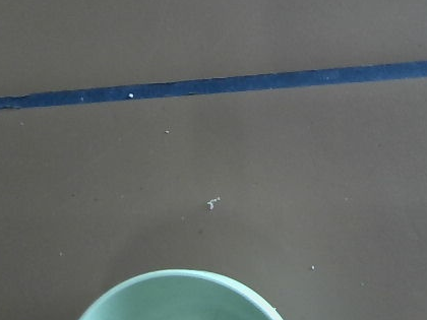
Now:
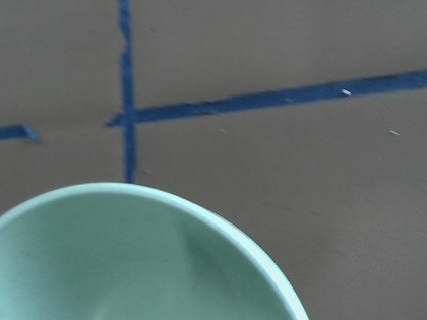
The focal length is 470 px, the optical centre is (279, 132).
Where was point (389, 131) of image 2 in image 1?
[163, 130]
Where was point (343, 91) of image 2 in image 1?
[128, 94]
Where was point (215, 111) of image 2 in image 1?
[17, 105]
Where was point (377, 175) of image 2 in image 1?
[151, 167]
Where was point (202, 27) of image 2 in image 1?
[11, 28]
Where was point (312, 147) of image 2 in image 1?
[99, 142]
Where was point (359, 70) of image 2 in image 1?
[142, 76]
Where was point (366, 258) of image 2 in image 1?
[137, 238]
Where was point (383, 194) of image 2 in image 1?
[155, 184]
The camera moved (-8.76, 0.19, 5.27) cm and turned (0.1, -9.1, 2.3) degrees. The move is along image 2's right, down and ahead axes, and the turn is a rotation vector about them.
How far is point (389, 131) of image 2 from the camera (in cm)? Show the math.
In image 1: (163, 130)
Lens distortion: small
Corrected for the turn = (163, 130) rotated by (-0.1, 9.1, -2.3) degrees = (240, 134)
Shift in x = 240 - 389 = -149 px
Pixels from centre = 240 - 279 = -39 px
Depth = (focal length × move right - pixels from centre × move ahead) / shift = (470 × (-8.76) - (-39) × 5.27) / (-149) = (-4117.2 - (-205.53)) / (-149) = -3911.67 / (-149) = 26.3 cm
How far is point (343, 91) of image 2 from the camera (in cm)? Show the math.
In image 1: (128, 94)
Lens distortion: small
Corrected for the turn = (128, 94) rotated by (-0.1, 9.1, -2.3) degrees = (206, 101)
Shift in x = 206 - 343 = -137 px
Pixels from centre = 206 - 279 = -73 px
Depth = (focal length × move right - pixels from centre × move ahead) / shift = (470 × (-8.76) - (-73) × 5.27) / (-137) = (-4117.2 - (-384.71)) / (-137) = -3732.49 / (-137) = 27.2 cm
